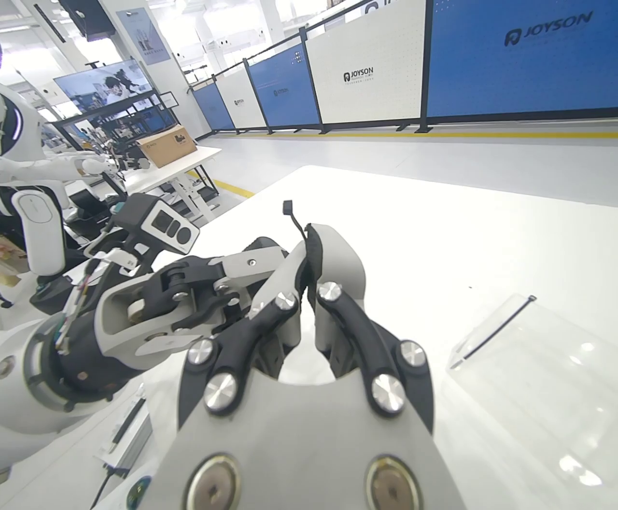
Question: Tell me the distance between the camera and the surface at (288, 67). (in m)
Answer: 2.63 meters

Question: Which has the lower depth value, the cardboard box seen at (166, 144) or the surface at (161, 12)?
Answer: the cardboard box seen at (166, 144)

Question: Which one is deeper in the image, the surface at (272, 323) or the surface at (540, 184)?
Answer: the surface at (540, 184)

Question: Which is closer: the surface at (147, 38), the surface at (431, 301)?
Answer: the surface at (431, 301)

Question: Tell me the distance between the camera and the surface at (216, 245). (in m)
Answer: 0.48 meters

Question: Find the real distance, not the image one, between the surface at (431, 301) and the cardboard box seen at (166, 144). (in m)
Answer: 1.77 meters

